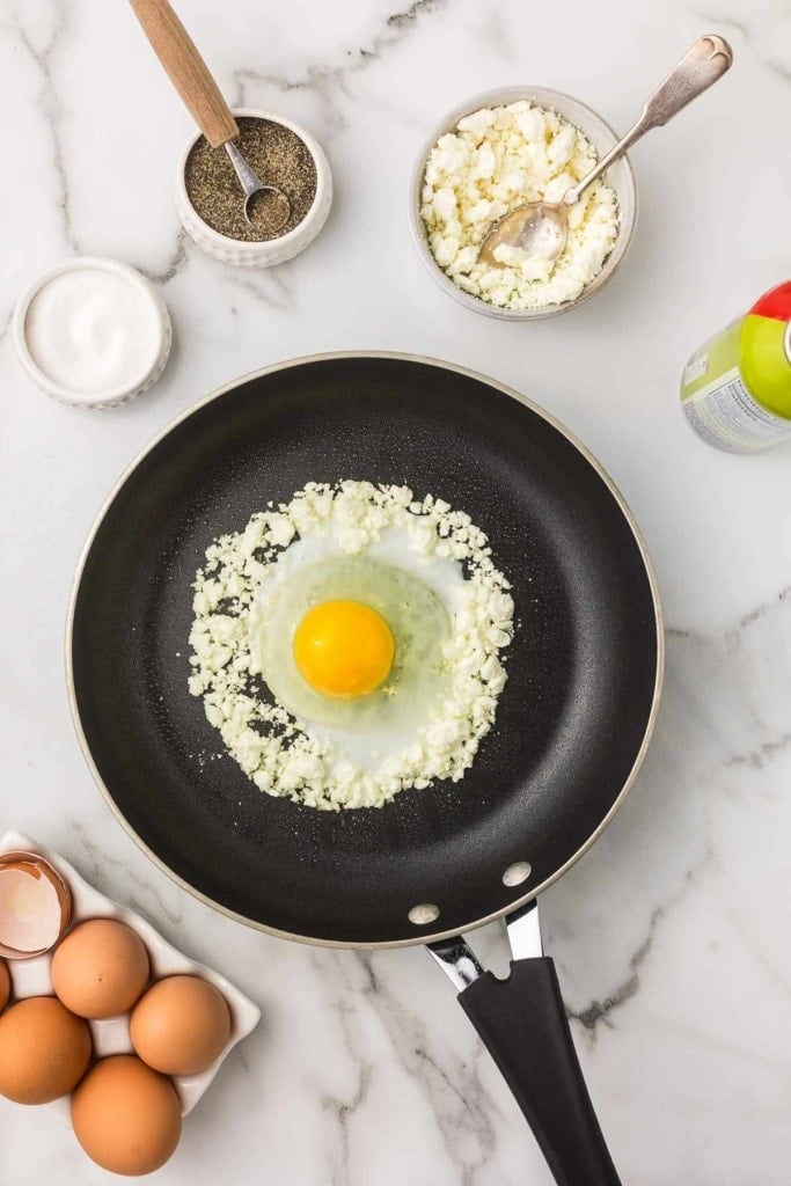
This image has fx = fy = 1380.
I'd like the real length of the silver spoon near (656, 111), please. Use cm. 13.3 cm
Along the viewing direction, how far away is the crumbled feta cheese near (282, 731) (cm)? 60.6 cm
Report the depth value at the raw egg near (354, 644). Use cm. 59.2 cm
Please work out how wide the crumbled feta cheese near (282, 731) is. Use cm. 14.5 cm
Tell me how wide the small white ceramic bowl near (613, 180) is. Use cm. 9.8 cm
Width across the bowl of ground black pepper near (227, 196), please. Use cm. 6.6 cm
